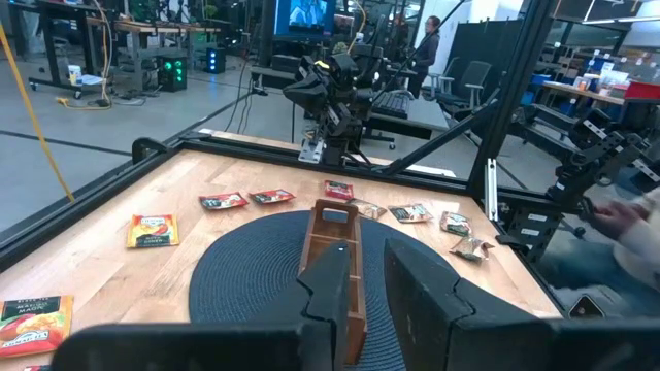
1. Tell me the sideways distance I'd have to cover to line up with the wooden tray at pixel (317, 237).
Left: 3.3 centimeters
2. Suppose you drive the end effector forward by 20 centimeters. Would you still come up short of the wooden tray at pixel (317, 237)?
Yes
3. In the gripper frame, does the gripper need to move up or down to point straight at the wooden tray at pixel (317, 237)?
Down
